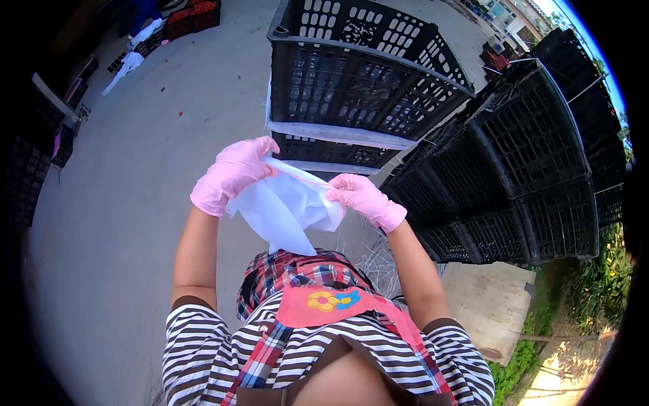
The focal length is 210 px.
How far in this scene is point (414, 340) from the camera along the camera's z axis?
0.665 feet

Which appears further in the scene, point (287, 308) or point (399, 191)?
point (399, 191)

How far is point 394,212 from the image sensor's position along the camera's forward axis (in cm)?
34.2

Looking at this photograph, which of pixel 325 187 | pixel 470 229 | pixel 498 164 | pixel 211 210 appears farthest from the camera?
pixel 470 229

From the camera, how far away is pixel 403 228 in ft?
1.13

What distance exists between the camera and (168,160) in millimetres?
1148

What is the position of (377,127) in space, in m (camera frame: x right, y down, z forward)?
(0.166, -0.254, 0.579)

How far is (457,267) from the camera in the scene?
1400 mm

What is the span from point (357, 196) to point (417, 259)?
15.5 cm

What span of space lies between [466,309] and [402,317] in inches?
57.42

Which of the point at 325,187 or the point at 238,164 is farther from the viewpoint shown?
the point at 325,187

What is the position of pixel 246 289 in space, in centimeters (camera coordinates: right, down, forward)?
(-17.3, 17.7, 42.9)

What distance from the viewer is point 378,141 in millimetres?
635

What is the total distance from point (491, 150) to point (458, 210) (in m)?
0.35

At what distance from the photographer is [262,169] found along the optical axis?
0.32 metres

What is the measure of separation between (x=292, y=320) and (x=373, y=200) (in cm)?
23.3

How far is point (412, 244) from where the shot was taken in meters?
0.34

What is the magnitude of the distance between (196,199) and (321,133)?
0.44 meters

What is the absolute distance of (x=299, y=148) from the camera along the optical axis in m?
0.75

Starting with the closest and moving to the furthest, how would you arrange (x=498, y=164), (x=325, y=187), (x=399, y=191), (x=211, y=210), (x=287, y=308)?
(x=287, y=308), (x=211, y=210), (x=325, y=187), (x=498, y=164), (x=399, y=191)

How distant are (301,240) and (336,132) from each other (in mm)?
343

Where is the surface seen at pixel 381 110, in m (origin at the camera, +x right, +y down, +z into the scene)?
(0.159, -0.269, 0.497)
